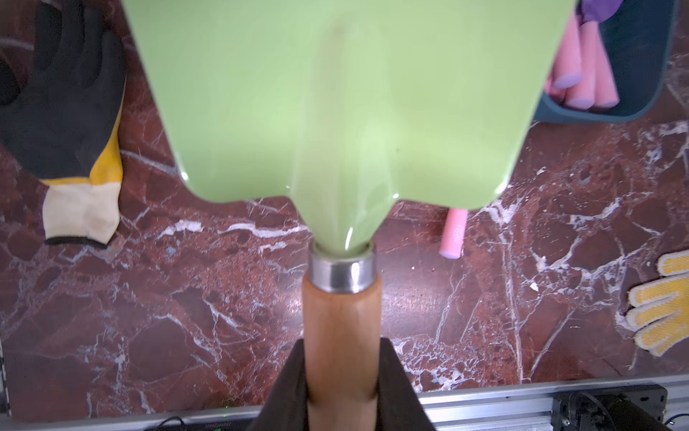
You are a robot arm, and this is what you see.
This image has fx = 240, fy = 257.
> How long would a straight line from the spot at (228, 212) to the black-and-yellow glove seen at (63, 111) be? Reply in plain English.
From the spot at (228, 212) to the black-and-yellow glove seen at (63, 111) it is 17.7 centimetres.
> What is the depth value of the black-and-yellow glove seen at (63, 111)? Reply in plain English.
The range from the camera to the black-and-yellow glove seen at (63, 111) is 24.1 centimetres.
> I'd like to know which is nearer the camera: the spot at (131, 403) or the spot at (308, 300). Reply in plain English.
Weighing the spot at (131, 403) against the spot at (308, 300) for camera distance, the nearer is the spot at (308, 300).
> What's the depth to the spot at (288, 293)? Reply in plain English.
The distance from the camera to the spot at (288, 293) is 32.3 centimetres.
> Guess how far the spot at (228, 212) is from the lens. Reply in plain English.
The depth of the spot at (228, 212) is 30.5 centimetres.
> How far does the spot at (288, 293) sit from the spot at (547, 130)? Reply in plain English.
A string stretched from the spot at (547, 130) to the spot at (288, 293) would measure 41.9 centimetres.
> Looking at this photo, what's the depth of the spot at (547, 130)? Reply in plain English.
Along the camera's viewing axis, the spot at (547, 130) is 34.2 centimetres out.
